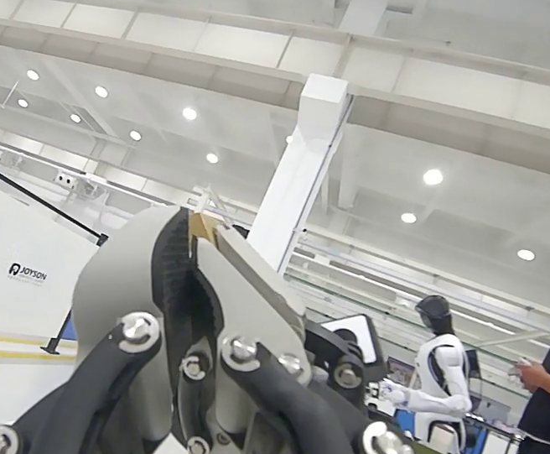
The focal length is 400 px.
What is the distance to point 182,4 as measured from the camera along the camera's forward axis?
18.728ft

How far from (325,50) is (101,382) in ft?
17.21

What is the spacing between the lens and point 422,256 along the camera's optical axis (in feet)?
23.83

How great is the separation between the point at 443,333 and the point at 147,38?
17.220ft

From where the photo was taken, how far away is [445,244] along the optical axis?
23.503 feet

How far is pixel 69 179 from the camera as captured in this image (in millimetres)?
7160

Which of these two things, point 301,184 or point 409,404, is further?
point 301,184

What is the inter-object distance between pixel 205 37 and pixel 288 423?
6.00 meters

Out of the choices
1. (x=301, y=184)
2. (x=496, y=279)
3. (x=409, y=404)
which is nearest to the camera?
(x=409, y=404)

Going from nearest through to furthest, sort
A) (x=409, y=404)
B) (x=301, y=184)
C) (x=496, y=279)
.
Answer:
(x=409, y=404), (x=301, y=184), (x=496, y=279)

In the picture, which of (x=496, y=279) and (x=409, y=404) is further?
(x=496, y=279)

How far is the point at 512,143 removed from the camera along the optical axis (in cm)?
494.8

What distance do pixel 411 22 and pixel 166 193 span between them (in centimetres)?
470.1

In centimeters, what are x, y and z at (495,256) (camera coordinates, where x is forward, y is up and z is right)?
(706.6, -48.6, 356.8)

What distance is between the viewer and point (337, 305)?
7389mm

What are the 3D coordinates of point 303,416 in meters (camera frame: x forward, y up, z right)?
(0.091, -0.043, 0.007)

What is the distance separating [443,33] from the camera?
4.94m

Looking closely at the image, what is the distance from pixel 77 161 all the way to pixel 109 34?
269.3 cm

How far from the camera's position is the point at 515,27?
465.5 cm

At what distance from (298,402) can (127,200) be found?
7.65 meters

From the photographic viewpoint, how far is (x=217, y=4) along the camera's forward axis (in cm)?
569.3

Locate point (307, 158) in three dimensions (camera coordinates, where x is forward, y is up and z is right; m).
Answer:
(4.523, 0.746, 0.340)
